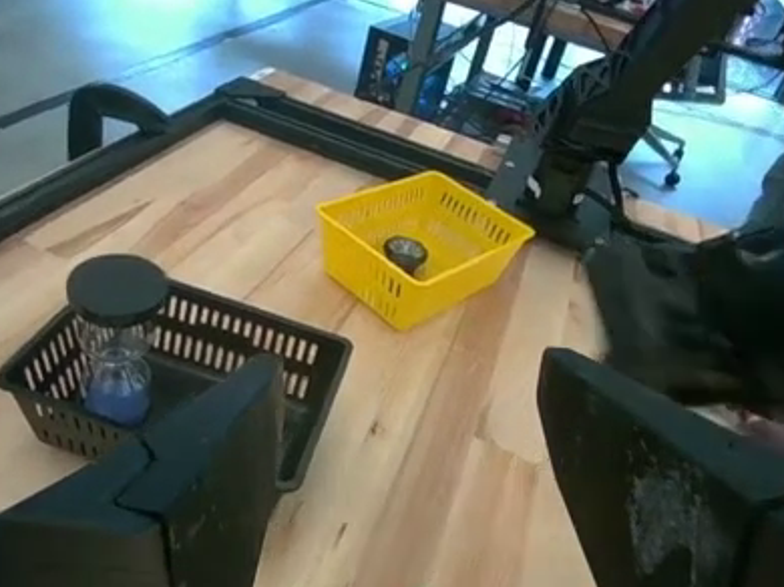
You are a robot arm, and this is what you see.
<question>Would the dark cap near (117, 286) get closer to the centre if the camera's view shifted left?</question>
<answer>Yes</answer>
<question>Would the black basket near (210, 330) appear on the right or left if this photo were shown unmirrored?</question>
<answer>Left</answer>
